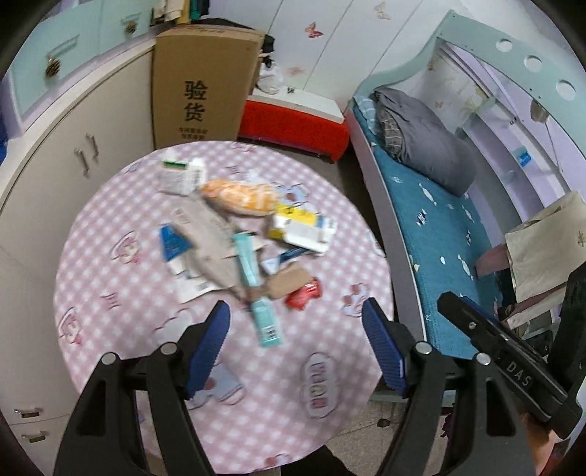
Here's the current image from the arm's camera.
How far does the camera sit from the teal cover @ 435,234?
1. 31.6 centimetres
2. 46.7 centimetres
3. 69.1 centimetres
4. 102.1 centimetres
4. 102.1 centimetres
From where this photo was taken, how far away is the round pink checked table @ 121,322?
1. 13.9 centimetres
2. 49.9 centimetres
3. 32.6 centimetres
4. 21.3 centimetres
4. 21.3 centimetres
Need depth of the red bench @ 293,122 from the camera.
1. 129.9 centimetres
2. 266.8 centimetres
1. 129.9 centimetres
What's the distance to the grey paper bag @ 210,238 from the camera position?
1. 24.7 centimetres
2. 75.2 centimetres
3. 43.1 centimetres
1. 24.7 centimetres
Which has the larger distance to the camera, the red wrapper @ 303,294 or the tall cardboard box @ 205,84?
1. the red wrapper
2. the tall cardboard box
2. the tall cardboard box
What is the distance between the camera and the teal tube box @ 265,320?
1. 9.5 centimetres
2. 27.3 centimetres
3. 46.4 centimetres
4. 16.1 centimetres
2. 27.3 centimetres
Hey, which is nearer the camera, the orange bag @ 240,195 or the point at 289,108?
1. the orange bag @ 240,195
2. the point at 289,108
1. the orange bag @ 240,195
Please compute the straight-line distance between the teal tube box @ 265,320 and the round pink checked table @ 121,322.
1. 5.4 centimetres
2. 19.5 centimetres
3. 10.3 centimetres
2. 19.5 centimetres
